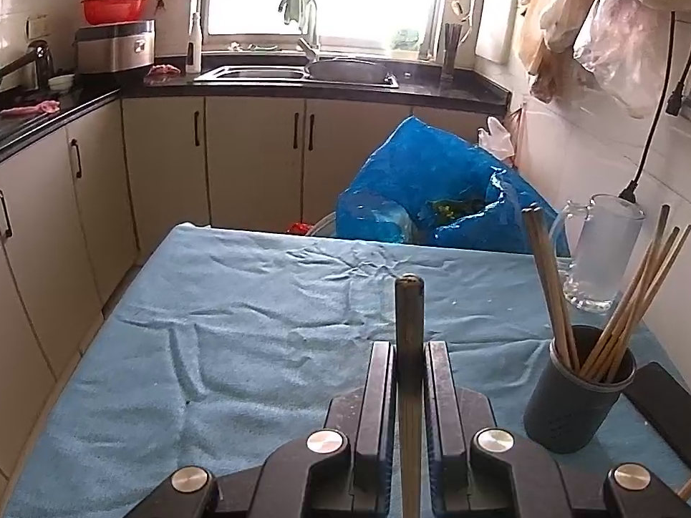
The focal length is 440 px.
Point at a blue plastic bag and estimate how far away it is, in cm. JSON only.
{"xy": [427, 187], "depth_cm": 93.4}
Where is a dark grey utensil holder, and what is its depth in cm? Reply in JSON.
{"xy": [566, 410], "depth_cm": 34.7}
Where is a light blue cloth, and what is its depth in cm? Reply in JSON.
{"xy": [228, 345], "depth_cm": 43.4}
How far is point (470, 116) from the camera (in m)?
1.529
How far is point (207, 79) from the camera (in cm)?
144.2
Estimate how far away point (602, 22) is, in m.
0.665
